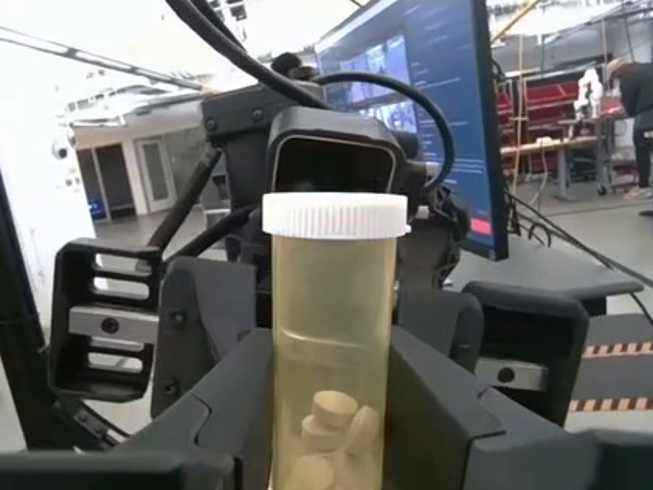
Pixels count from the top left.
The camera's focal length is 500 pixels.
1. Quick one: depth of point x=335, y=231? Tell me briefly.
It's 3.3in away.
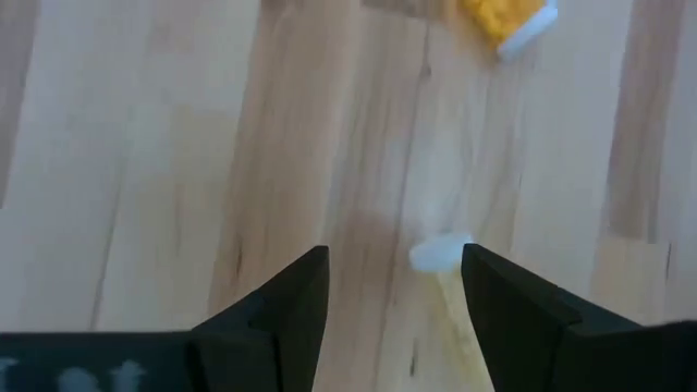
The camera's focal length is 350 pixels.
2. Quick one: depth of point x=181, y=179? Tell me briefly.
It's 5.9in away.
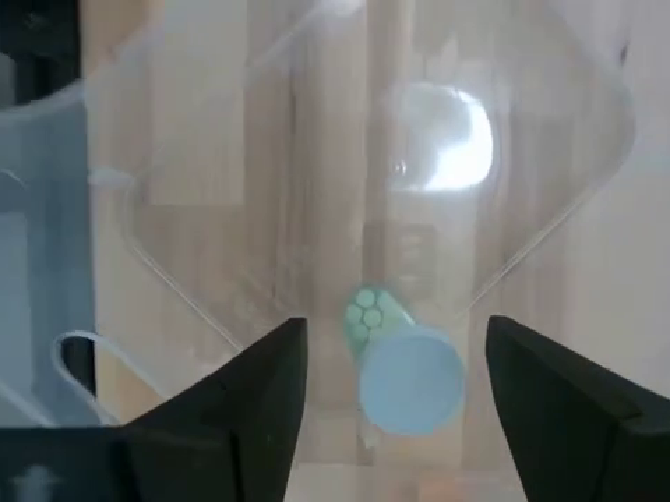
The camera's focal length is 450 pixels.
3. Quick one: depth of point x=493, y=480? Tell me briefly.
It's 7.2in away.
